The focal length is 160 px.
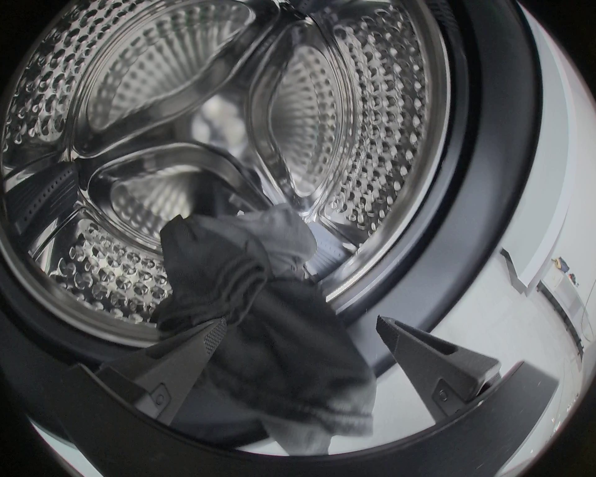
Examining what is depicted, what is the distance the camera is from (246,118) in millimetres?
193

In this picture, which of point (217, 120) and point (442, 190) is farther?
point (217, 120)

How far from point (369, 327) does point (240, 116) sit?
11.36 inches

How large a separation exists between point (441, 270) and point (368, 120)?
282 millimetres

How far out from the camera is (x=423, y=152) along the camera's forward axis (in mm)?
116

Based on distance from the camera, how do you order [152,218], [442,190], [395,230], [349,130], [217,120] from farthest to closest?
[349,130] > [152,218] > [217,120] > [395,230] > [442,190]

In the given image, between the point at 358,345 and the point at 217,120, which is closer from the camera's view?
the point at 358,345

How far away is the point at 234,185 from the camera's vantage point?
242 mm

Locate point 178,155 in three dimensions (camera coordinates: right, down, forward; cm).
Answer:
(-16.8, -11.6, 18.0)

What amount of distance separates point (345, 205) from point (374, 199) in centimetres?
6.4

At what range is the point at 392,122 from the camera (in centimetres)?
20.4

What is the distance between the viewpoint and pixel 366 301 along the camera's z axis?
126 mm

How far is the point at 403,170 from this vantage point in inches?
8.43

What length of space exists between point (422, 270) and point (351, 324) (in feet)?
0.23

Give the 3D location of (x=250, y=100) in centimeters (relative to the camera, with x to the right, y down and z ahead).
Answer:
(-6.6, -19.3, 17.9)

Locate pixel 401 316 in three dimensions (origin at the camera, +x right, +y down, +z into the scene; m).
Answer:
(0.078, 0.060, 0.101)

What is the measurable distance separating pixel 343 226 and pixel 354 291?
0.618 ft

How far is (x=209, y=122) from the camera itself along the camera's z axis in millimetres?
176

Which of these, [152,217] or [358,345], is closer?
[358,345]

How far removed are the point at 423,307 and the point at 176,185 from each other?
0.34m

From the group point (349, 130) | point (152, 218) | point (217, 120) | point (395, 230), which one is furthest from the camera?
point (349, 130)

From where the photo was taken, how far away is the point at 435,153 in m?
0.10

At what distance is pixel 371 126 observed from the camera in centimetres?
24.2
